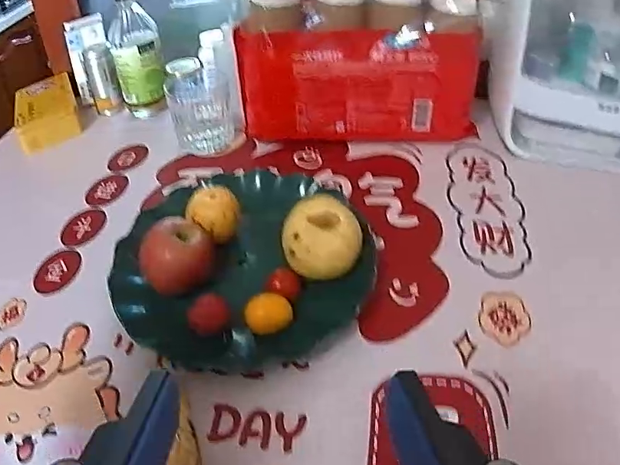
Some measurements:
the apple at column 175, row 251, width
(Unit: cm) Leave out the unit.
7
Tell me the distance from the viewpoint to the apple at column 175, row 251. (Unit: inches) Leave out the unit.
15
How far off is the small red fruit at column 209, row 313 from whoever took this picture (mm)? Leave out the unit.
362
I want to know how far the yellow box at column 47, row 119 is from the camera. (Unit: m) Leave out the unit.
0.62
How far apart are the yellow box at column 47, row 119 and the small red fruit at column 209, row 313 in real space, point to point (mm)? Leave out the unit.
463
